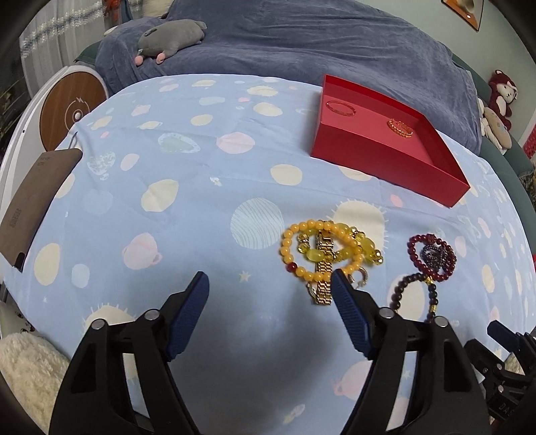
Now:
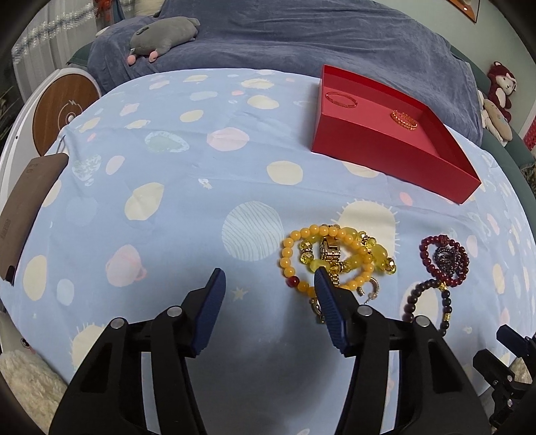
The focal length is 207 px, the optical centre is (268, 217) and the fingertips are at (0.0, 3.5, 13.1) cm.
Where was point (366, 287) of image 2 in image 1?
[356, 276]
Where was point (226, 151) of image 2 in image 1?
[234, 154]
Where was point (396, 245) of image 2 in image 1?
[385, 241]
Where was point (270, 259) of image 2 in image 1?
[272, 248]
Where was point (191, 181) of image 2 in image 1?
[203, 179]
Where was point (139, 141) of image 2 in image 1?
[152, 141]
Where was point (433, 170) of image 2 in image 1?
[424, 176]
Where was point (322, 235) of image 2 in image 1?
[317, 228]
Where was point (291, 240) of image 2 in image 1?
[290, 232]
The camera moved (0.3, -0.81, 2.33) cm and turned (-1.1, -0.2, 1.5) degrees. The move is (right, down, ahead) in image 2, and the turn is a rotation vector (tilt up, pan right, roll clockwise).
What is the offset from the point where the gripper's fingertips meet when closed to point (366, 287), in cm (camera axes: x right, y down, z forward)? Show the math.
In image 1: (356, 276)
Lens distortion: too large to triangulate
Estimated depth: about 13.7 cm
Right of the camera: about 7.4 cm
Down from the camera: about 5.3 cm
From the fingertips = (right, down, depth) - fingertips = (7.4, 5.3, 13.7) - (0.0, 3.5, 13.1) = (7.4, 1.8, 0.6) cm
Between the fingers? no
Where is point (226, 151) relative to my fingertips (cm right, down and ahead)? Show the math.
In image 1: (234, 154)
Lens distortion: small
Corrected for the turn = (234, 154) rotated by (1.1, 0.2, -1.5) degrees = (233, 151)
Parallax in x = 233 - 226 = 7 px, too small to triangulate
Estimated depth: about 20.5 cm
Right of the camera: about -4.4 cm
Down from the camera: about -6.9 cm
From the fingertips = (right, down, depth) - fingertips = (-4.4, -6.9, 20.5) - (0.0, 3.5, 13.1) = (-4.4, -10.4, 7.4) cm
Between the fingers? no
